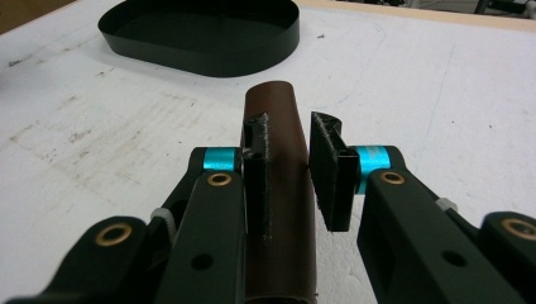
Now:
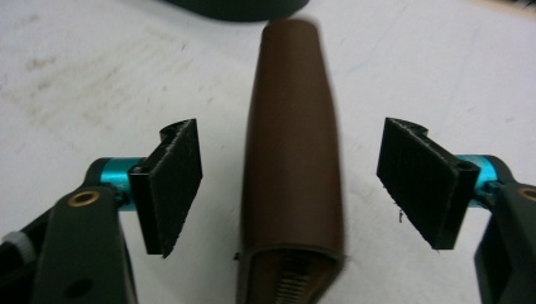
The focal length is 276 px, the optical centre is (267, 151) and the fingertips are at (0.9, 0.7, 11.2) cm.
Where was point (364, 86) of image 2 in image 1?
[353, 115]
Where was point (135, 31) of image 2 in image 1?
[152, 96]
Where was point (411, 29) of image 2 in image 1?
[391, 56]
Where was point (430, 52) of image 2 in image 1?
[410, 75]
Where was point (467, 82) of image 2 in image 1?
[447, 97]
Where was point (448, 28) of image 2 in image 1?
[424, 50]
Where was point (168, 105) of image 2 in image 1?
[184, 157]
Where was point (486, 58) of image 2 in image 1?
[463, 72]
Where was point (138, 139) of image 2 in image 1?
[161, 189]
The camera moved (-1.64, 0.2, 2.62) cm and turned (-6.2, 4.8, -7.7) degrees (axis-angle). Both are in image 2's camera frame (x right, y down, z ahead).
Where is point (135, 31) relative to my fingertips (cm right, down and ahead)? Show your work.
In image 1: (152, 96)
Lens distortion: small
Corrected for the turn = (152, 96) rotated by (6.2, -4.8, 7.7) degrees = (131, 44)
Shift in y = 44 - 31 = 13 px
Pixels from centre = 44 - 151 = -107 px
Depth = (focal length · move down - pixels from centre · move ahead) / shift = (276 · 0.2 - (-107) · 2.62) / 13 = (55.2 - (-280.34)) / 13 = 335.54 / 13 = 25.8 cm
Right of the camera ≈ -12.4 cm
Down from the camera ≈ -11.4 cm
Offset = (right, down, depth) - fingertips = (-12.4, -11.4, 25.8) - (0.9, 0.7, 11.2) = (-13.3, -12.1, 14.6) cm
If I closed now, would that point be between the fingertips? no
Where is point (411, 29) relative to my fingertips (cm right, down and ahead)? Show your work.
In image 1: (391, 56)
Lens distortion: small
Corrected for the turn = (391, 56) rotated by (6.2, -4.8, 7.7) degrees = (382, 42)
Shift in x = 382 - 411 = -29 px
Pixels from centre = 382 - 267 = 115 px
Depth = (focal length · move right - pixels from centre · move ahead) / shift = (276 · (-1.64) - 115 · 2.62) / (-29) = (-452.64 - 301.3) / (-29) = -753.94 / (-29) = 26.0 cm
Right of the camera ≈ 13.7 cm
Down from the camera ≈ -11.6 cm
Offset = (right, down, depth) - fingertips = (13.7, -11.6, 26.0) - (0.9, 0.7, 11.2) = (12.8, -12.3, 14.8) cm
If I closed now, would that point be between the fingertips? no
